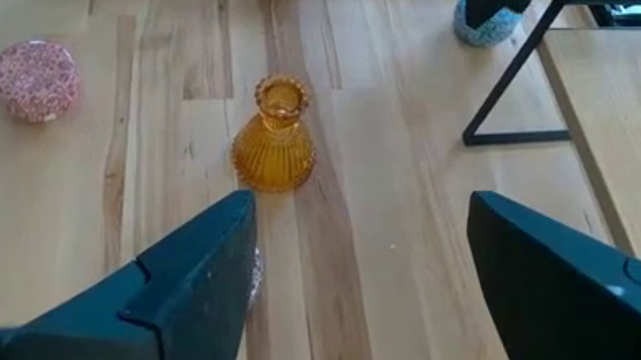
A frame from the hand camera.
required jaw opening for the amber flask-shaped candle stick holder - 0.06 m
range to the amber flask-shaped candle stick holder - 0.41 m
